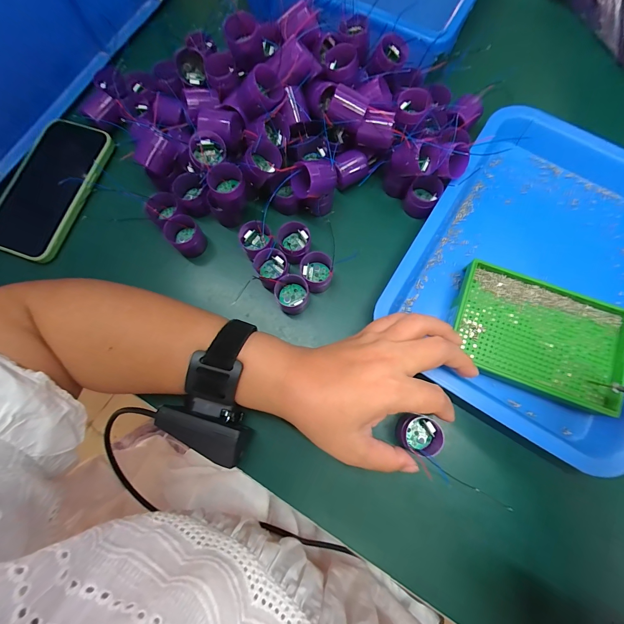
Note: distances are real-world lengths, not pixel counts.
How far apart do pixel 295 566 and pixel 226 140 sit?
0.340 metres

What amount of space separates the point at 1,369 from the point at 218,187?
0.197 metres

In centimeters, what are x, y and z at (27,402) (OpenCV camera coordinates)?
(-15.3, 4.9, 17.0)

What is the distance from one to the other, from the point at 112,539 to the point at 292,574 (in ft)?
0.394

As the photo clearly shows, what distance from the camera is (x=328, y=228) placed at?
0.322 m

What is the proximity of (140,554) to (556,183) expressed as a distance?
1.495 feet

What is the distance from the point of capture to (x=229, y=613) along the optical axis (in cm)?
17.8

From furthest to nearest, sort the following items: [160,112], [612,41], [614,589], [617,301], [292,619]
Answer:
[612,41] → [160,112] → [617,301] → [614,589] → [292,619]

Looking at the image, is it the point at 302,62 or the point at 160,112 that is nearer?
the point at 302,62

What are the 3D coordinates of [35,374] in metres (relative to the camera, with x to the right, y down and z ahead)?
(-0.162, 0.036, 0.185)

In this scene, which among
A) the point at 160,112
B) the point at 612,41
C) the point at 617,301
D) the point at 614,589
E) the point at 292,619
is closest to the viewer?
the point at 292,619

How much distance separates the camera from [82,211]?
32.1 cm

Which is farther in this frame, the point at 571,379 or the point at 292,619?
the point at 571,379

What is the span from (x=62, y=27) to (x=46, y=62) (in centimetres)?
4.1

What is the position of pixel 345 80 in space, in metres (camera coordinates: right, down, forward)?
(0.031, -0.216, 0.295)

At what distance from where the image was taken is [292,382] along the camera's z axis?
0.219 m

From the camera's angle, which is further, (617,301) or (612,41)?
(612,41)

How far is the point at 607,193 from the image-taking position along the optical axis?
1.034 ft

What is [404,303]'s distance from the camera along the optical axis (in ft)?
0.947

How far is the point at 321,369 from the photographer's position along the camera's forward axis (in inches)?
8.64

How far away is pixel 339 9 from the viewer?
302mm

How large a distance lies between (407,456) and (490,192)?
0.857 ft

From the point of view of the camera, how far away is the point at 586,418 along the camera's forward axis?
0.264 meters
